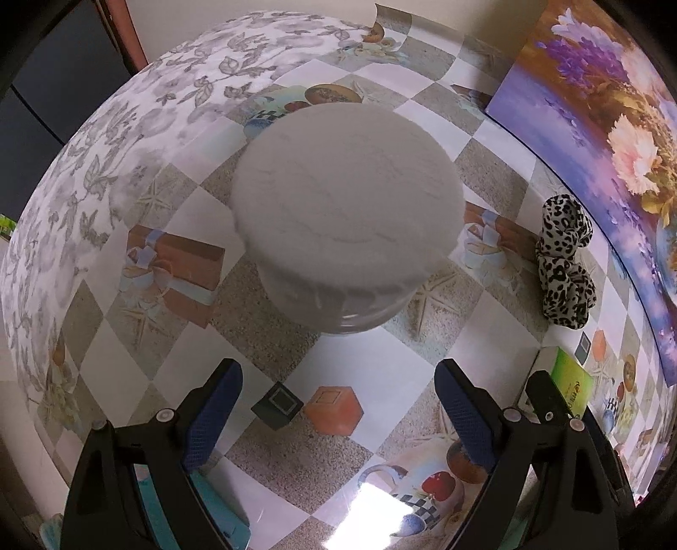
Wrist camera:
Is point (259,365) out past 0.3 m from the camera? True or false? Answer: False
Compute the norm of the vector from point (331,438) to point (279,430). Measure in meters. Roughly is fine. Answer: About 0.03 m, straight-line.
From where this photo was taken, how far away is point (279,430), in meters? Roughly is fine. Answer: Close to 0.13 m.
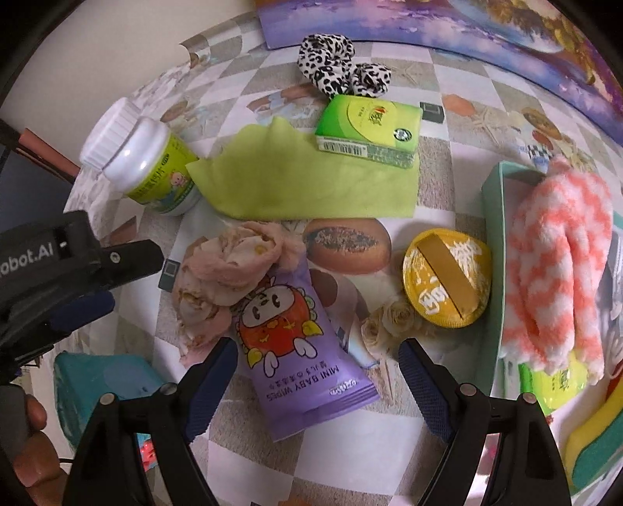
Is point (442,318) out past 0.17 m from the camera? True or false? Answer: False
Compute the norm of the vector from point (213,462) to point (171,188). Measure in meters. Roughly is fine. Answer: About 0.21 m, straight-line.
From where this photo was taken, how far away is point (144,181), in meters? Roughly is fine. Answer: Close to 0.12 m.
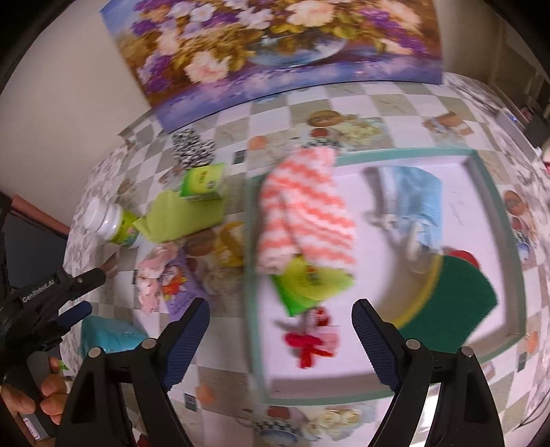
Is point (213,337) out past 0.3 m from the camera? True or false? Answer: False
Compute the norm of the vector from point (213,337) to point (252,296). Measure in meters. Roughly is fine. Answer: About 0.07 m, straight-line.
From where this photo was taken, how far away is point (252,296), in meters? Roughly is fine. Answer: Close to 0.20 m.
